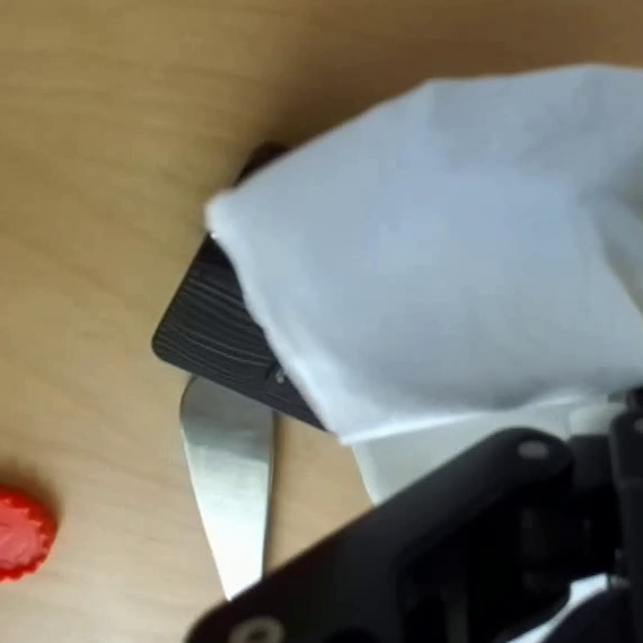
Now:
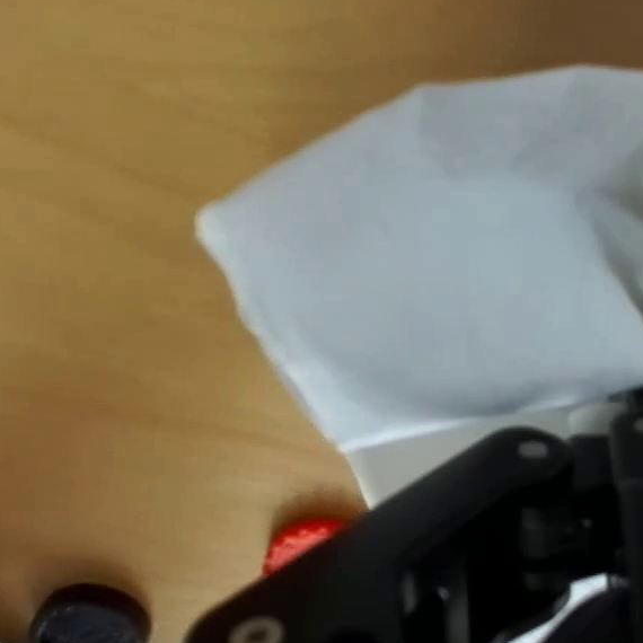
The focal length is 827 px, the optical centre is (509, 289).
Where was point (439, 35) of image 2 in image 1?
[117, 36]
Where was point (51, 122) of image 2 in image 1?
out of view
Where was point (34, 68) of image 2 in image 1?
out of view
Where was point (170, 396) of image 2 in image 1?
out of view
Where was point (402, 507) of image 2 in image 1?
on the gripper
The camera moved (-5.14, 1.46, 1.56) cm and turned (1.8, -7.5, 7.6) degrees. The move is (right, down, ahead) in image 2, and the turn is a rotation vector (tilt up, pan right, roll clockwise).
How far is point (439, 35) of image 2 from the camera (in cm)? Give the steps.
Match in image 1: (117, 36)
Lens distortion: small
Without the rotation = (117, 36) rotated by (-1.8, 7.5, -7.6) degrees = (219, 120)
Shift in x = 219 - 439 = -220 px
Pixels from centre = 219 - 509 = -290 px
Depth = (focal length * move right - pixels from centre * move ahead) / shift = (827 * (-5.14) - (-290) * 1.56) / (-220) = (-4250.78 - (-452.4)) / (-220) = -3798.38 / (-220) = 17.3 cm
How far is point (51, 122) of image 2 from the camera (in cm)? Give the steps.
Match in image 1: out of view, so can't triangulate
Depth by eye ≈ 17.8 cm
